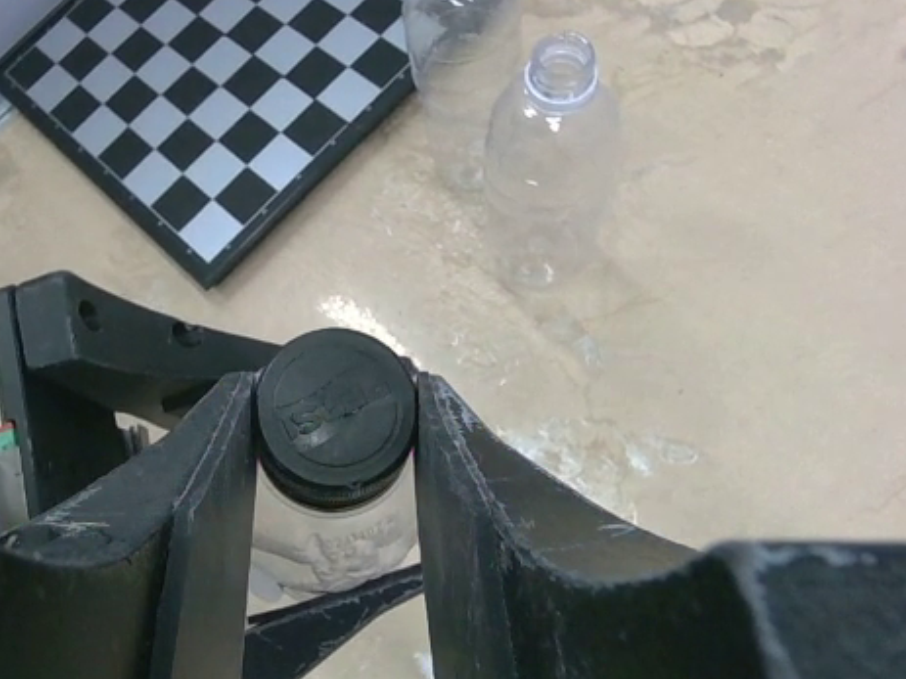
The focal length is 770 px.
1. If pixel size alone were used to judge real size, would that method overestimate or underestimate the black cap at pixel x=335, y=404 relative to the bottle at pixel x=460, y=4?
(1) overestimate
(2) underestimate
(1)
2. If the items were listed from top to bottom as they appear in the image, would the black cap at pixel x=335, y=404 come before the bottle at pixel x=460, y=4?
(1) yes
(2) no
(2)
3. Does the black cap at pixel x=335, y=404 fail to be nearer the camera than the bottle at pixel x=460, y=4?
(1) yes
(2) no
(2)
